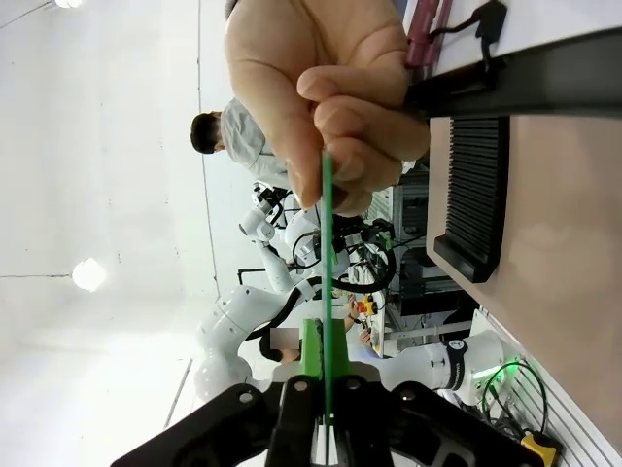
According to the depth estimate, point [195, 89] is 4.15 m from the camera.
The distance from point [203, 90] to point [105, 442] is 4.22 m.
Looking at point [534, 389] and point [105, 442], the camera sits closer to point [534, 389].
